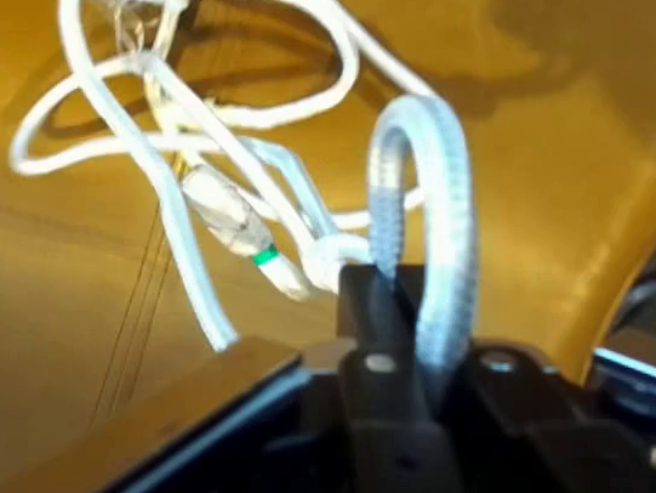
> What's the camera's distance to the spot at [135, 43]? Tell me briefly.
I'd say 35cm.
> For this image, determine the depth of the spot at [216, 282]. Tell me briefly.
It's about 40cm away.
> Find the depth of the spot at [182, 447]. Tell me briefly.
Somewhere near 11cm.
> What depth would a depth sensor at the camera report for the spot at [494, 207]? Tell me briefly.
39cm.
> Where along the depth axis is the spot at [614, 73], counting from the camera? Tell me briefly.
The depth is 36cm.
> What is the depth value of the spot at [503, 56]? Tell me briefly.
It's 36cm away.
